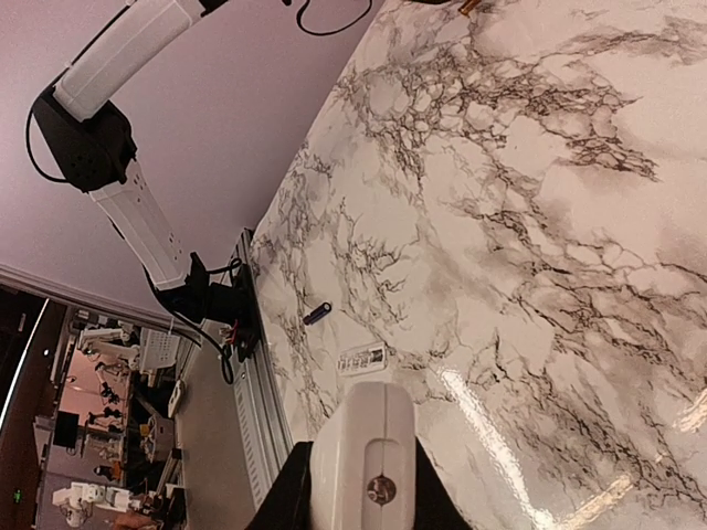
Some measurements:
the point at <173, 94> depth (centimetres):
59
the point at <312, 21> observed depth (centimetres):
60
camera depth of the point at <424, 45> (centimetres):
39
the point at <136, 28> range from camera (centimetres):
27
